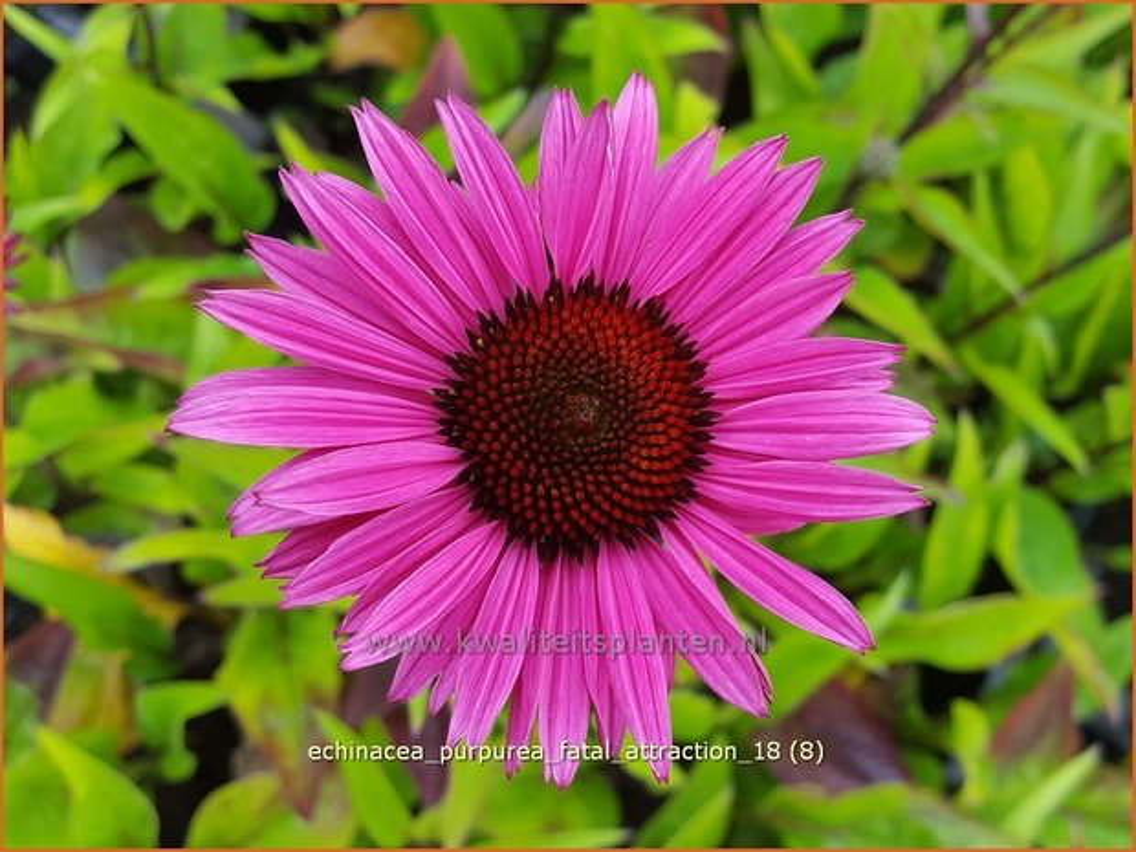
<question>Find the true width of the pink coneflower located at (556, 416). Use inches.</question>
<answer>3.9 inches</answer>
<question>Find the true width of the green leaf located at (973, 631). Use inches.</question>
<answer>0.5 inches</answer>
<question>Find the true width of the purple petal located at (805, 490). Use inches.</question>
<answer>0.3 inches</answer>
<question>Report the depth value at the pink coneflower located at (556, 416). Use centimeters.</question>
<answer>22.8 centimeters</answer>
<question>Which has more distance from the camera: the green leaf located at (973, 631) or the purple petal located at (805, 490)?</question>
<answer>the green leaf</answer>
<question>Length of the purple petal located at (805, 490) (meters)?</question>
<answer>0.030 meters</answer>
